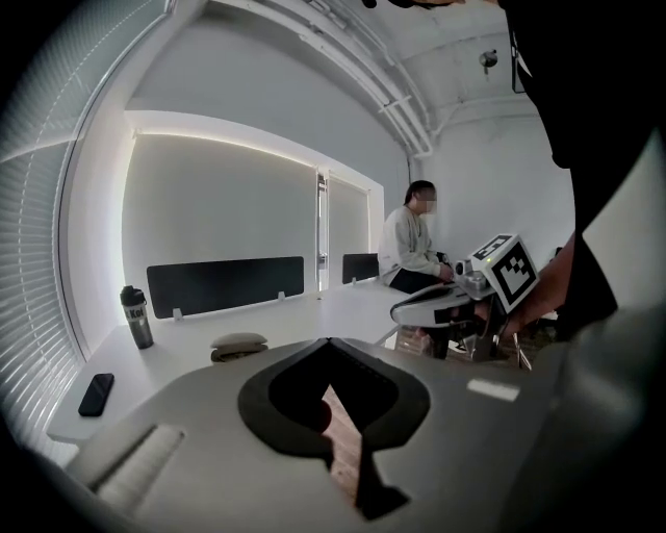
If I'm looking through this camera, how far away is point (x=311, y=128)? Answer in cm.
103.4 cm
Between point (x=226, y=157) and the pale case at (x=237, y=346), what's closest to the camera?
the pale case at (x=237, y=346)
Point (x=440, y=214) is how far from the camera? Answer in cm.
267.3 cm
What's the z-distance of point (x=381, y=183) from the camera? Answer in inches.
71.2 in
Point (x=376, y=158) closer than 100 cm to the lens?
no
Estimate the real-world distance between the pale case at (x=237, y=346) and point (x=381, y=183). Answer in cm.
210.4 cm
